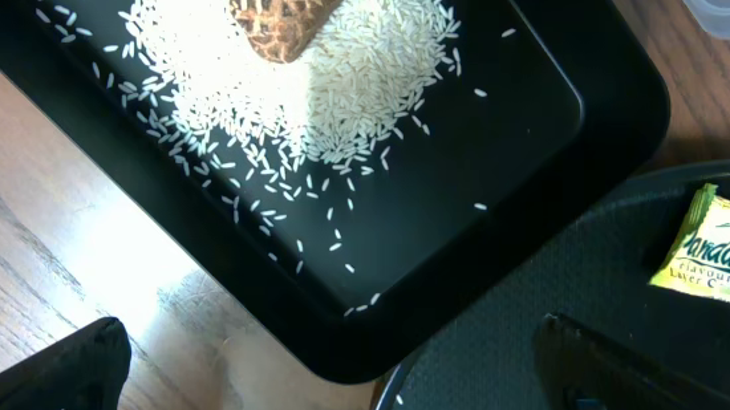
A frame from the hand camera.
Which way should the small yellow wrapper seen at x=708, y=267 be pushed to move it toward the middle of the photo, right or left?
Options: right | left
left

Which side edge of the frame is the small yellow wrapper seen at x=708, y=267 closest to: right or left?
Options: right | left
right

